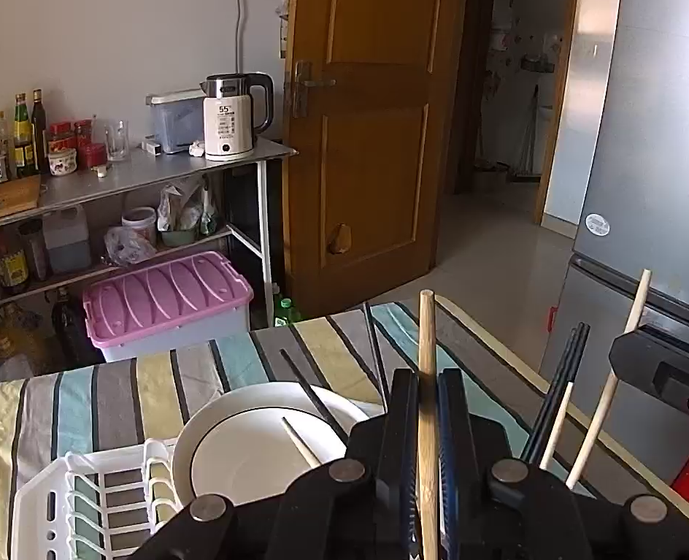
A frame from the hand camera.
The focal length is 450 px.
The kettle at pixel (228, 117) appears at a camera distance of 3.9 ft.
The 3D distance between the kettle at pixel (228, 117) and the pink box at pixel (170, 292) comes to 1.9 ft.
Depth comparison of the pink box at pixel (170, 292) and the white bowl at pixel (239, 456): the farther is the pink box.
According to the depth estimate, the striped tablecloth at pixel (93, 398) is 1.4 ft from the camera.
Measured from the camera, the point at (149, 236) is 4.8 ft away.
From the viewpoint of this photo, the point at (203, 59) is 4.8 ft away.
